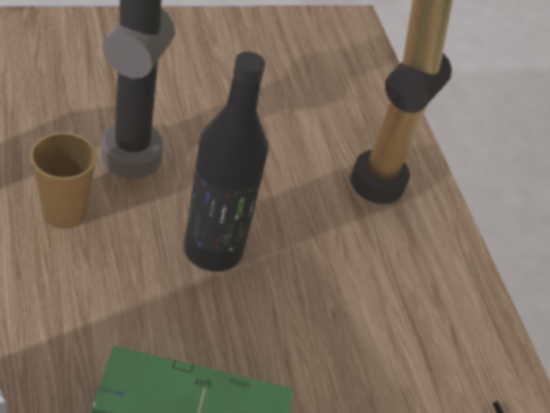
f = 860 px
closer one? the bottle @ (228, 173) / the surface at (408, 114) The bottle @ (228, 173).
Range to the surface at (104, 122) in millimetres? 1188 millimetres.
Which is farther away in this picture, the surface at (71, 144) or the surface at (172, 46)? The surface at (172, 46).
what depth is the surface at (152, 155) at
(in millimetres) 1116 millimetres.
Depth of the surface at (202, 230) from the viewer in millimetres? 1004 millimetres.
